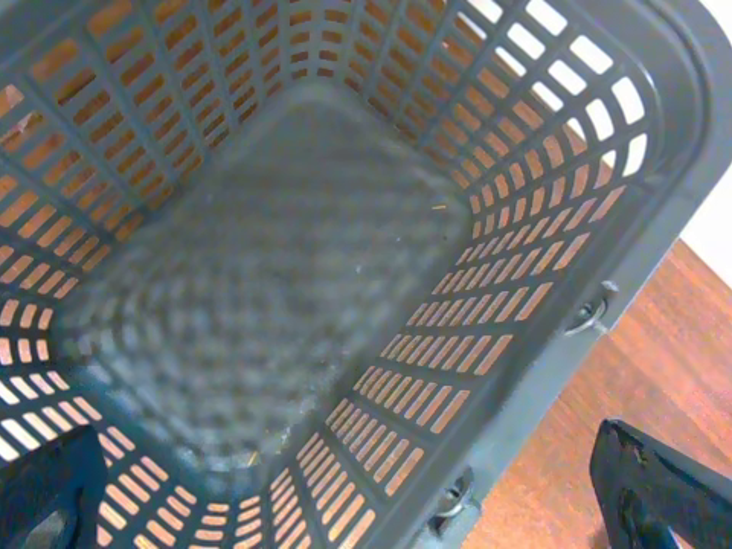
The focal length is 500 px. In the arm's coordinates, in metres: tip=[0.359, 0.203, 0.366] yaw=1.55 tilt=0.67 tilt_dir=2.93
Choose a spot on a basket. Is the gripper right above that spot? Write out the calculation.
Basket: pixel (270, 229)
Where the gripper would land: (292, 390)
Error right in the image ≈ -0.025 m
Error up in the image ≈ 0.147 m
Image right, in the arm's axes = (cos(yaw), sin(yaw)) = (cos(1.55), sin(1.55)) = (0.021, 1.000)
Image up, in the arm's axes = (-sin(yaw), cos(yaw)) = (-1.000, 0.021)
Move = error right · image right + error up · image up = -0.025 · (0.021, 1.000) + 0.147 · (-1.000, 0.021) = (-0.148, -0.022) m
Target = tip + move = (0.359, 0.203) + (-0.148, -0.022) = (0.211, 0.181) m
Length of the move = √((-0.148)² + (-0.022)²) = 0.150 m
Lined up (within 0.02 m)? 0.150 ≥ 0.02, so no
